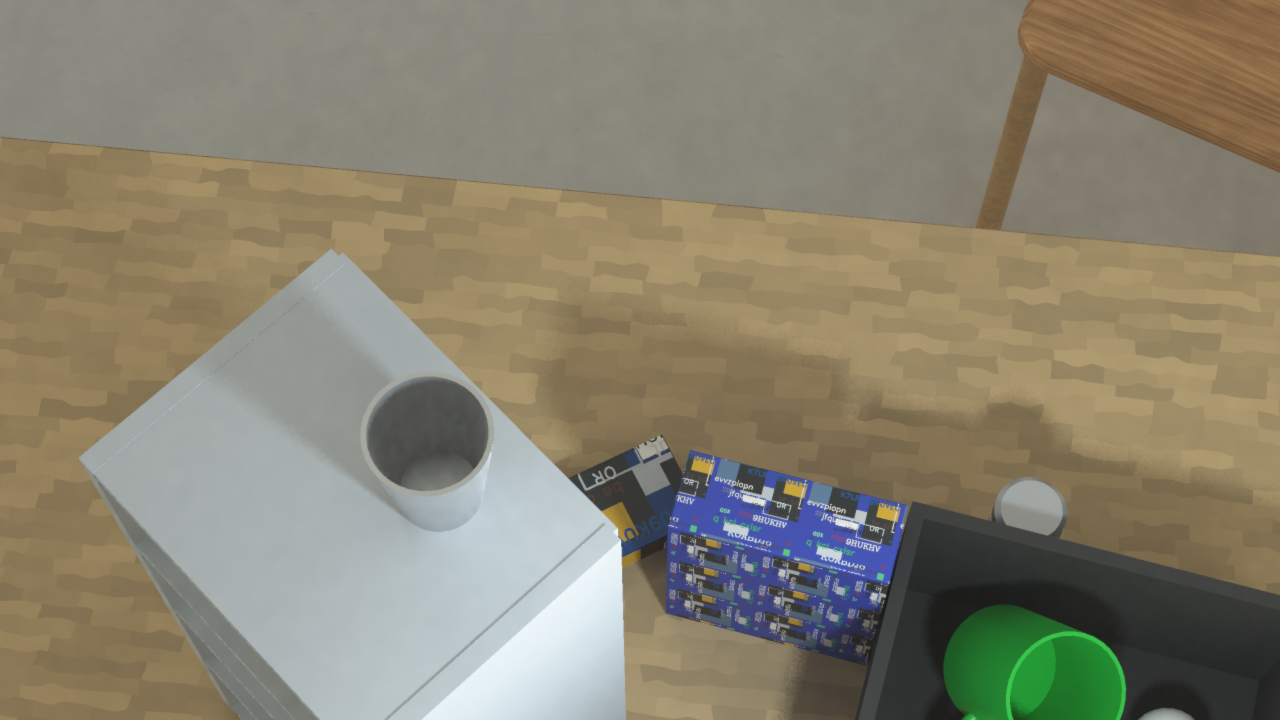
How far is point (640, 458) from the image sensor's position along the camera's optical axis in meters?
1.978

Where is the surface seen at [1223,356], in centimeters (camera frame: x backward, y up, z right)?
(-204.0, 0.3, 46.7)

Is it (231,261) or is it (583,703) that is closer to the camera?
(583,703)

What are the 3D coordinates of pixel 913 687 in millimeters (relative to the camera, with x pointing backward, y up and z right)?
(-1935, -249, 208)

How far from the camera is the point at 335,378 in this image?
4.778 feet

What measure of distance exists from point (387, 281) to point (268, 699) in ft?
1.648

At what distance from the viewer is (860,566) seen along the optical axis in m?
1.754

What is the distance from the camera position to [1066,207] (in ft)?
9.551

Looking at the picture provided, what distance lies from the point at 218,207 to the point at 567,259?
0.954ft

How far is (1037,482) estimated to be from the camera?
1.858 metres

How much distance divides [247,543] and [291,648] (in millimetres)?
66

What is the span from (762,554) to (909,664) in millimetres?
234

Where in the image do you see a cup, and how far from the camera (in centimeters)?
(430,447), 143.0 centimeters

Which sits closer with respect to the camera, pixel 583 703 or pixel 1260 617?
pixel 583 703

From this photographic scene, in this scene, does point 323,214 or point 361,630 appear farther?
point 323,214

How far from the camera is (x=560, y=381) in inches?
80.04

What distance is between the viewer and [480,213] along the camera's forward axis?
208.9 centimetres

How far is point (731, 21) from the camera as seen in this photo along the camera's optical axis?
9.855ft
